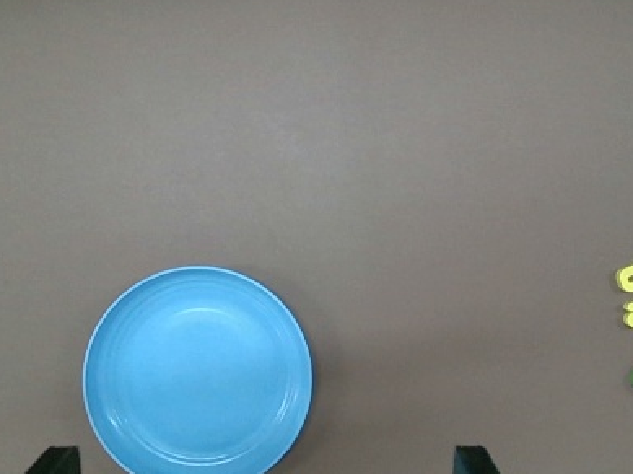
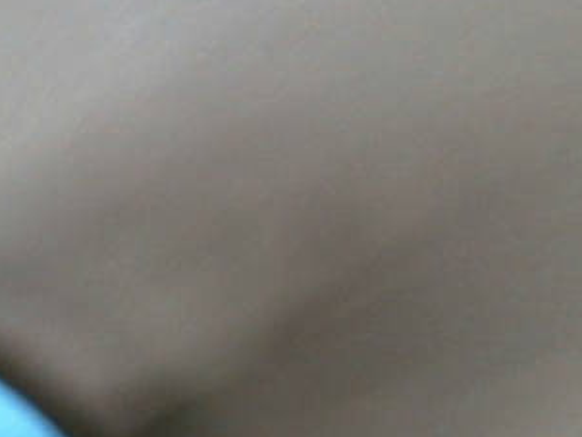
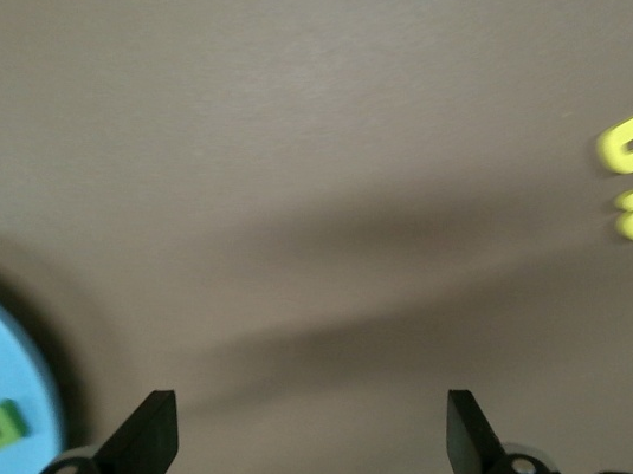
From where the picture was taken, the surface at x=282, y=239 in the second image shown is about 20.3 cm away.
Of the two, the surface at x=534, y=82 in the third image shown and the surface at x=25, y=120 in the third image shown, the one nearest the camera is the surface at x=534, y=82 in the third image shown.
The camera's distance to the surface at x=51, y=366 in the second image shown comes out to 19.9 cm.
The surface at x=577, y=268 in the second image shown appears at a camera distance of 21.7 cm.
